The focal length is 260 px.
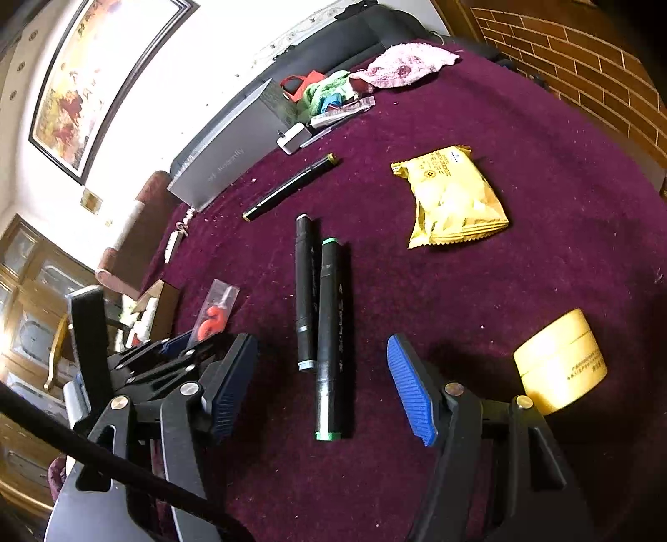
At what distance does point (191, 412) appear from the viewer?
0.065m

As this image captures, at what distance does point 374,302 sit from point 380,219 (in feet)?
0.224

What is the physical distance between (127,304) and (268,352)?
9.009 feet

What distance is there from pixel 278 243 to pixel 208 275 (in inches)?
5.57

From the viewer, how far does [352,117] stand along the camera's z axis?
1.021ft

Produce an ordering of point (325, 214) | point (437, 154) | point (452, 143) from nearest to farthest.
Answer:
point (437, 154), point (452, 143), point (325, 214)

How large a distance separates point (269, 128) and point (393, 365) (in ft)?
1.354

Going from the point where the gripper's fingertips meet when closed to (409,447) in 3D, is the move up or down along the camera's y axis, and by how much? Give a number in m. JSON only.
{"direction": "down", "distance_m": 0.054}

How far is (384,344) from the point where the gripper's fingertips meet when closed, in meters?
0.041

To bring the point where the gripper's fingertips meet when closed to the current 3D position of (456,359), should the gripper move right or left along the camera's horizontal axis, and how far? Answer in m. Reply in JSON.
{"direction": "right", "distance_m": 0.069}

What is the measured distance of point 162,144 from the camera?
4.811 ft

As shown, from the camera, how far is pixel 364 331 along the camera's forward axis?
0.158 m

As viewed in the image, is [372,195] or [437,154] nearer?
[437,154]

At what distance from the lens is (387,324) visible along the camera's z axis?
0.493 feet

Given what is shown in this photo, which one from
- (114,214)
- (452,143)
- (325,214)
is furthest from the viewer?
(114,214)

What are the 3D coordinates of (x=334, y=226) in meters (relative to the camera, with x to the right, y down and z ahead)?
(0.012, -0.041, 0.223)

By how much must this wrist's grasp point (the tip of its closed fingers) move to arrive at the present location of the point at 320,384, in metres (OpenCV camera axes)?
(-0.001, 0.029, 0.014)

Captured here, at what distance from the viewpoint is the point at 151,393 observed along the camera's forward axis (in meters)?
0.145

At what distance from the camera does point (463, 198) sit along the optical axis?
13.1 cm

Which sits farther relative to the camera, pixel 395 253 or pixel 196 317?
pixel 196 317

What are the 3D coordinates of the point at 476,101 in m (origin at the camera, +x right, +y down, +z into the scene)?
(0.159, -0.176, 0.182)

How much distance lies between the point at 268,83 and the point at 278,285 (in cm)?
41.7

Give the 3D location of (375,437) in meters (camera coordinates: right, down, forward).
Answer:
(0.030, 0.090, 0.119)

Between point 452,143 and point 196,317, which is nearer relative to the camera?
point 452,143

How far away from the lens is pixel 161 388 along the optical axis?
0.151 metres

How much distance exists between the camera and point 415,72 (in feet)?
0.804

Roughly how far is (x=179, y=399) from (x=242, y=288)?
0.676ft
